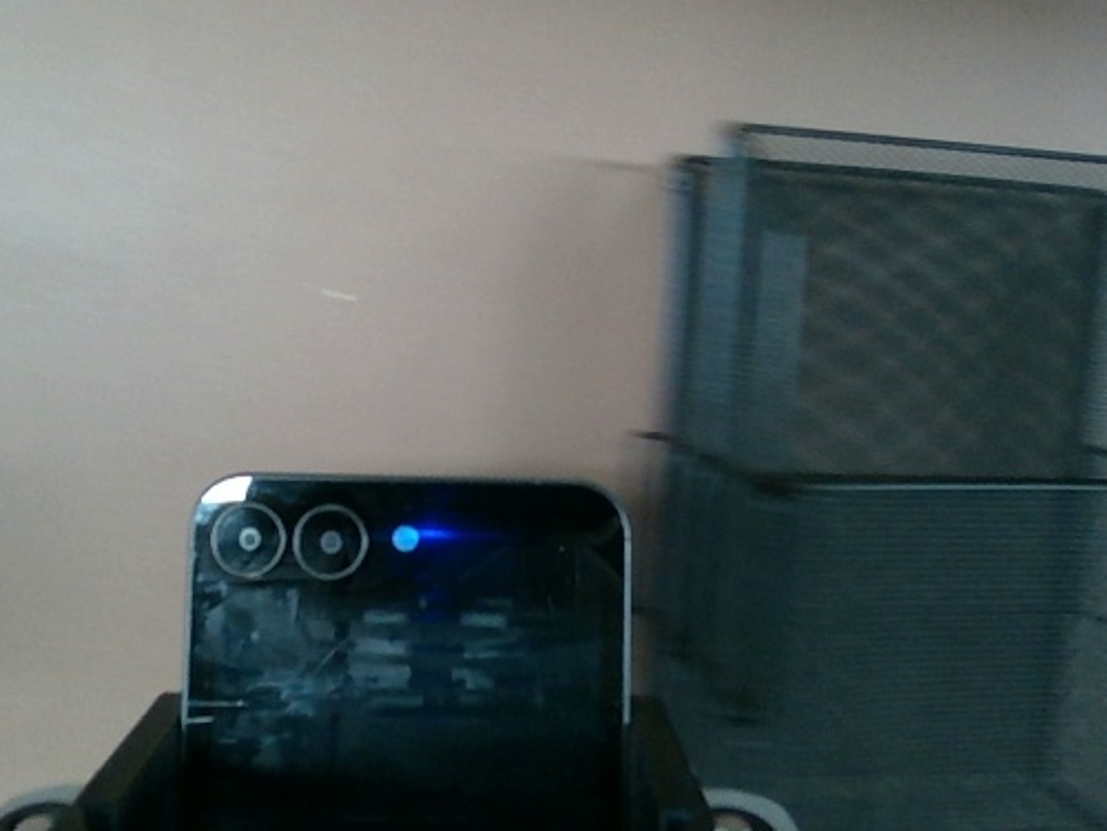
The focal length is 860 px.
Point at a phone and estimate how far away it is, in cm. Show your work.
Location: (406, 701)
Endpoints: (184, 707), (625, 719)
Span in the image = √((625 - 184)² + (719 - 707)²) = 441 px
True span ≈ 7.3 cm
Distance from the camera = focal length · true span / span in the image = 860 · 7.3 / 441 = 14.2 cm
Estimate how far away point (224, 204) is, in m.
0.39
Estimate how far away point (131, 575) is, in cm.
40.1
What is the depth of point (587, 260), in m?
0.41
